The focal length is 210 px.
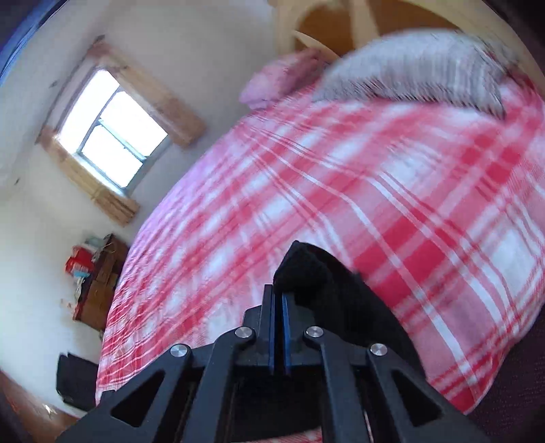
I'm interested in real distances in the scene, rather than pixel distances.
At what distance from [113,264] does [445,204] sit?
9.603 ft

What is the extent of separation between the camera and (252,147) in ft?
2.46

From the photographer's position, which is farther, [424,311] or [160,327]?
[160,327]

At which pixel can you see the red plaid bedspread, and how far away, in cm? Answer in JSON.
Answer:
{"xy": [392, 191], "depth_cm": 21.2}

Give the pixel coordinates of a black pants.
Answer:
[306, 269]

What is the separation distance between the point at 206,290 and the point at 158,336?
22.3 cm

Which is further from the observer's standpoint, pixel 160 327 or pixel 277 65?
pixel 277 65

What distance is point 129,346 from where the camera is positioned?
1.684 ft

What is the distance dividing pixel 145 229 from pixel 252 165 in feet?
3.69

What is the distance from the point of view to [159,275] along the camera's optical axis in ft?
2.09

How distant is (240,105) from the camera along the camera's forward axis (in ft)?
6.39

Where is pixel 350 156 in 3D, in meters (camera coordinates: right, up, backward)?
(0.137, 0.137, -0.331)

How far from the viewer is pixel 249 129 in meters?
0.96

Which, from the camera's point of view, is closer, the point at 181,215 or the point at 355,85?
the point at 355,85

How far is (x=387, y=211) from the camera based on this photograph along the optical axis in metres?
0.20

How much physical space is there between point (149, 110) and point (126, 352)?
2.18 metres

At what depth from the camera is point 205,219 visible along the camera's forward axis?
624 mm

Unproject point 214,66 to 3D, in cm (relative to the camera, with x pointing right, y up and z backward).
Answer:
(-62.8, 179.1, -162.7)

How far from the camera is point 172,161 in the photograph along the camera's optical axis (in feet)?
6.91
